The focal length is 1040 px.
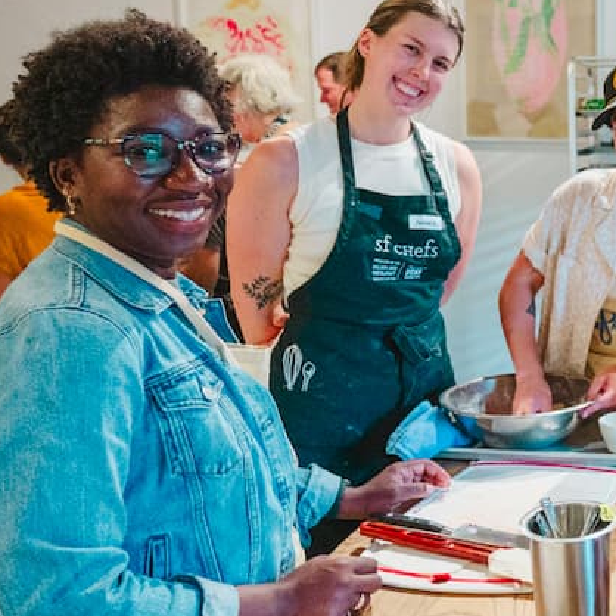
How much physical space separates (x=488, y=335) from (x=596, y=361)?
301 centimetres

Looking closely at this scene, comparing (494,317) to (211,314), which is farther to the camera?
(494,317)

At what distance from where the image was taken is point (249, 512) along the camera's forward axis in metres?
1.25

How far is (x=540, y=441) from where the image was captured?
6.22 ft

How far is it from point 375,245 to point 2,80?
3.87 meters

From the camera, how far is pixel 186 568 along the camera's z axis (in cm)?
120

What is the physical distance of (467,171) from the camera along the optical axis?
2518 mm

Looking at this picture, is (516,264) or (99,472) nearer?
(99,472)

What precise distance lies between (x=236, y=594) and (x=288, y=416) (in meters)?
1.11

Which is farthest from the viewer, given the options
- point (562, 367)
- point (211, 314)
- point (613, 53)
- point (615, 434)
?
point (613, 53)

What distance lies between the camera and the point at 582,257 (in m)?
2.30

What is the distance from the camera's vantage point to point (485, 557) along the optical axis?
4.54ft

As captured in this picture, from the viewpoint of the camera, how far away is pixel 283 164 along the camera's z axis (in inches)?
91.2

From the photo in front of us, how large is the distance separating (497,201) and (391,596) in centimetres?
395

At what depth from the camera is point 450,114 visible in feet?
16.7

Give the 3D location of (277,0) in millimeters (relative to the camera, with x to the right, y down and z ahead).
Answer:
(-144, -1488, 5132)

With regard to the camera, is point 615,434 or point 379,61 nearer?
point 615,434

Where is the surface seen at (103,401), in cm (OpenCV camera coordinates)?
(-21, 10, 108)

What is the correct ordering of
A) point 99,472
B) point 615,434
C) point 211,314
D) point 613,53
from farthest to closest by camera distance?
point 613,53 > point 615,434 > point 211,314 > point 99,472

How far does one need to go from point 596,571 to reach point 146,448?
1.70ft

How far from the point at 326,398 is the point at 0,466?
4.16 ft

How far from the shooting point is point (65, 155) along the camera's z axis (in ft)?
4.10

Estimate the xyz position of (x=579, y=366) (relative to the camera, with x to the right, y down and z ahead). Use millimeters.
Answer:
(602, 129, 2267)
